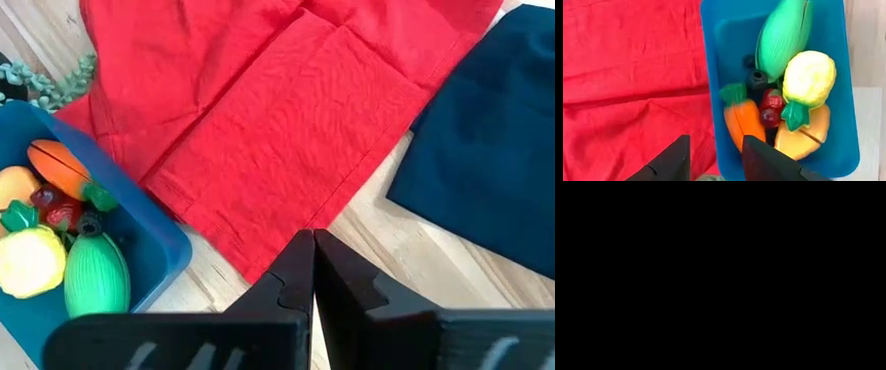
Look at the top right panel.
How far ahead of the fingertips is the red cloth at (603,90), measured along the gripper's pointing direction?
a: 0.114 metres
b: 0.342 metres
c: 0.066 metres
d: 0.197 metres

d: 0.197 metres

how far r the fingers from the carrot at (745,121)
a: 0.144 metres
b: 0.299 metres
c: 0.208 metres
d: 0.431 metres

a: 0.144 metres

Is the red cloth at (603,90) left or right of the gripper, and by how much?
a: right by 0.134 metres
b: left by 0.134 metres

b: left by 0.134 metres

